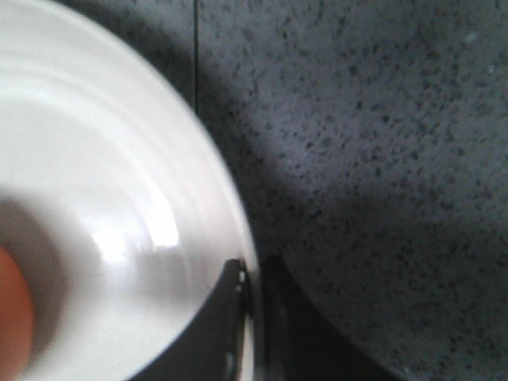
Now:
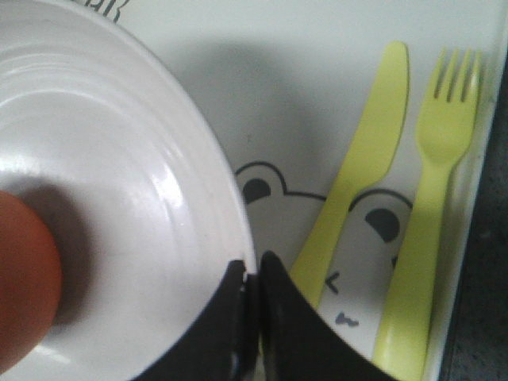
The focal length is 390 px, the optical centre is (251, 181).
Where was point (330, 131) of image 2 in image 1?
out of view
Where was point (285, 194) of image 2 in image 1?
out of view
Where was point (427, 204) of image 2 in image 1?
out of view
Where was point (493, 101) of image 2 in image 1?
out of view
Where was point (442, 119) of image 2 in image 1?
out of view
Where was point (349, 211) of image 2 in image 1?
out of view
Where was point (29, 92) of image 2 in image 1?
out of view
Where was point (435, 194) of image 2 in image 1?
out of view
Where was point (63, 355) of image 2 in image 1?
out of view
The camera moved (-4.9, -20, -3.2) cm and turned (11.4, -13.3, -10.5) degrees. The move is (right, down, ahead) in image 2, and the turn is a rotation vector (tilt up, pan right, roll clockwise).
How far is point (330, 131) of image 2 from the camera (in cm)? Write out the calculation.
Same point in image 1: out of view, so can't triangulate
Estimated depth ≈ 21.5 cm
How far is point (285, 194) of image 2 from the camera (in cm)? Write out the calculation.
Same point in image 1: out of view, so can't triangulate
Estimated depth ≈ 21.7 cm
